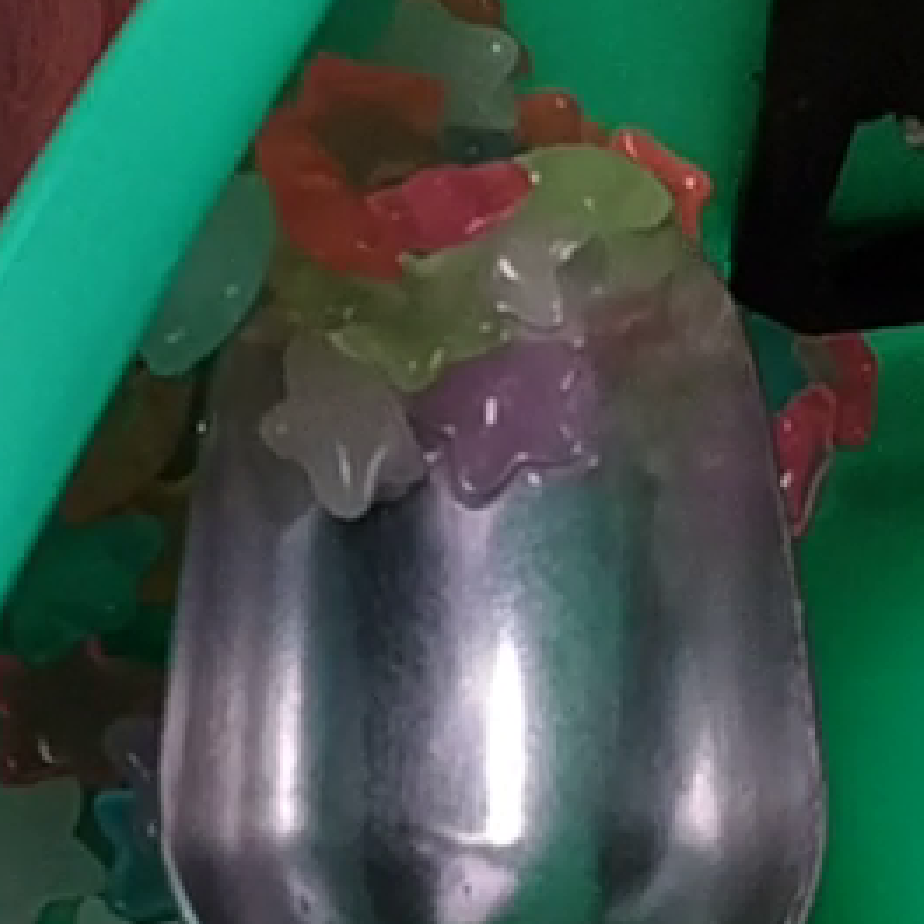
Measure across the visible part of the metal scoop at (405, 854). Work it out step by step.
Physical span ≈ 5.6 cm
Opposite edges: (175, 891), (819, 790)
Apparent span = √((819 - 175)² + (891 - 790)²) = 652 px
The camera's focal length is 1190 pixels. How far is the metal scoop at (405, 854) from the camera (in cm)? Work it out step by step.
Depth = focal length · physical span / apparent span = 1190 · 5.6 / 652 = 10.2 cm
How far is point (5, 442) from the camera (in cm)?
6.3
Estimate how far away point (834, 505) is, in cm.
16.9
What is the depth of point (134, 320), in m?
0.066
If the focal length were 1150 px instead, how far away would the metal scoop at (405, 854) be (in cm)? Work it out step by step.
Depth = focal length · physical span / apparent span = 1150 · 5.6 / 652 = 9.9 cm
